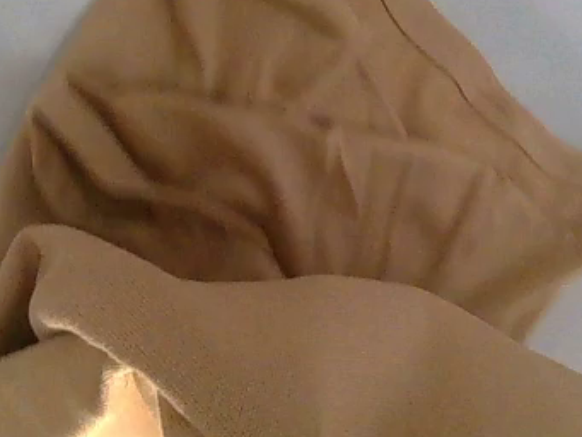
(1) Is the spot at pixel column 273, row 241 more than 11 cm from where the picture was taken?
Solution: Yes.
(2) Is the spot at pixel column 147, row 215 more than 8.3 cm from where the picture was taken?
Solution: Yes.
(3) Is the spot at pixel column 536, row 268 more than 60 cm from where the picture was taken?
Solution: No.
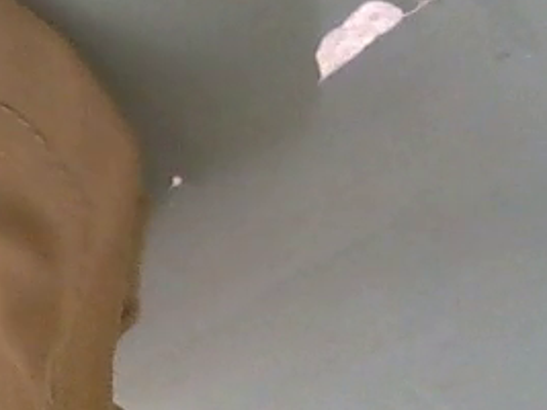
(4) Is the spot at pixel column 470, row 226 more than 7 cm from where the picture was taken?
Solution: Yes.
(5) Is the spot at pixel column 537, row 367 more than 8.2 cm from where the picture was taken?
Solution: Yes.
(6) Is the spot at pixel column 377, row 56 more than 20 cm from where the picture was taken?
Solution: No.
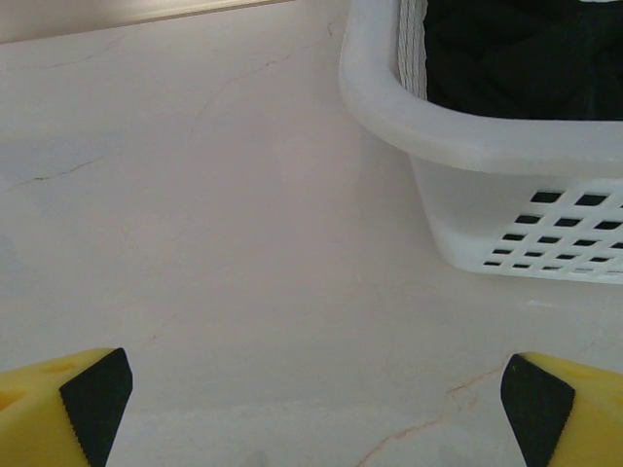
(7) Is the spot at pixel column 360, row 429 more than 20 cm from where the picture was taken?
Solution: No.
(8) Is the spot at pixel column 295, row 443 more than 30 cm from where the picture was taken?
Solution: No.
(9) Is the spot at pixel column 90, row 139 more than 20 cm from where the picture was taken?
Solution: Yes.
